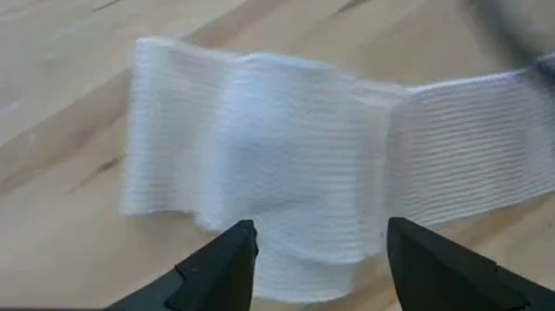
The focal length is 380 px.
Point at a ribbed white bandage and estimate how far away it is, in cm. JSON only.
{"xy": [300, 148], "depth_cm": 17.2}
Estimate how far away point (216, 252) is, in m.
0.080
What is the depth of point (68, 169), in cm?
16.9
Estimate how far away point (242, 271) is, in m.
0.084
